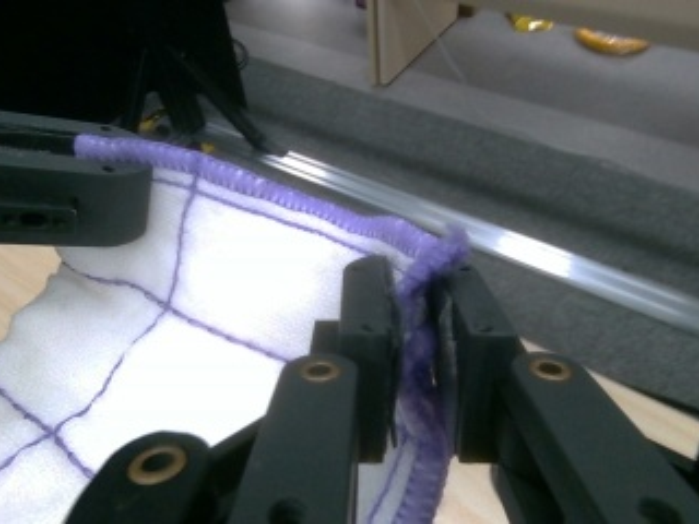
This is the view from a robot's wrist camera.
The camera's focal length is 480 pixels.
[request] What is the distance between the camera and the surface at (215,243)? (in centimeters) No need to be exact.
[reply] 13
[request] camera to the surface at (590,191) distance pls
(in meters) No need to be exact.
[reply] 1.28
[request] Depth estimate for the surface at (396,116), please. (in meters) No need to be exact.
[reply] 1.56
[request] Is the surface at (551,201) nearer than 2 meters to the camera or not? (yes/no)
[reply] yes
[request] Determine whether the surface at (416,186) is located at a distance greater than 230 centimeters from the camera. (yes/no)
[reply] no
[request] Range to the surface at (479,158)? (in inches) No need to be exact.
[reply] 55
